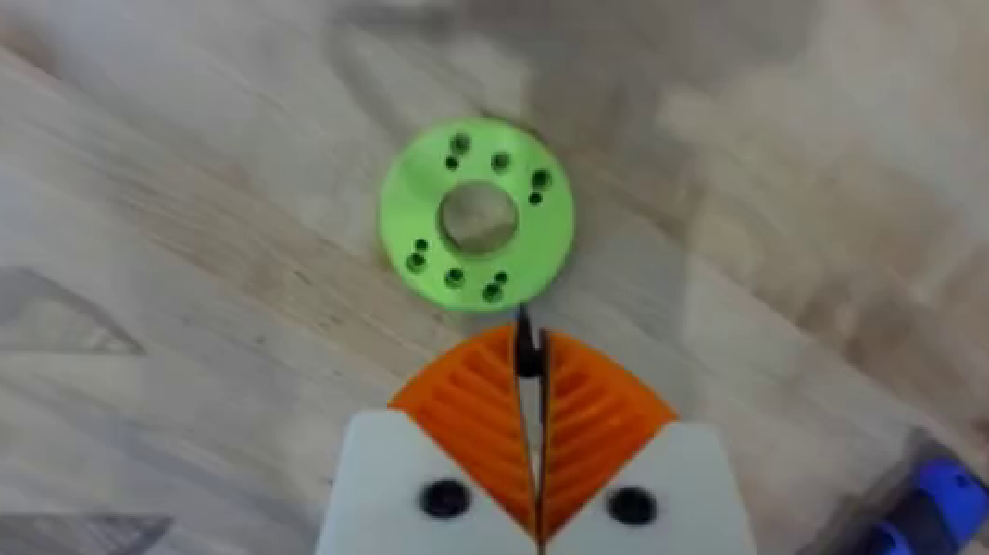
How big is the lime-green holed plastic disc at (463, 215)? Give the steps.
Actual size ≈ 8.7 cm
Edge pixels: (380, 215), (573, 215)
Apparent size = 573 − 380 = 193 px
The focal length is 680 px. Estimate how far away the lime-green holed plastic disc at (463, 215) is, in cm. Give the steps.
Depth = focal length × actual size / apparent size = 680 × 8.7 / 193 = 30.7 cm
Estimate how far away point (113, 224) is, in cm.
31.8
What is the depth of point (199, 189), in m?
0.314
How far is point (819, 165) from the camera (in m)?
0.331
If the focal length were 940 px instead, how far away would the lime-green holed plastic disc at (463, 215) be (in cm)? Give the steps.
Depth = focal length × actual size / apparent size = 940 × 8.7 / 193 = 42.4 cm
